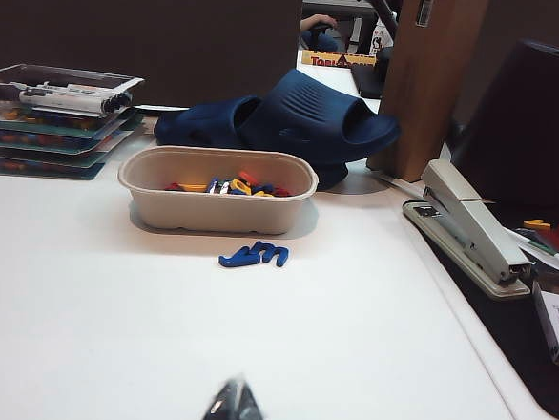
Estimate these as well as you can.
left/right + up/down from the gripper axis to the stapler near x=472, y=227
Right: 17.7 cm, then down: 12.2 cm.
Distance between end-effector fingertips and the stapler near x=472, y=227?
34.7 cm.
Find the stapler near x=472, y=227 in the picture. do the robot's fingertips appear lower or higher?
Lower.
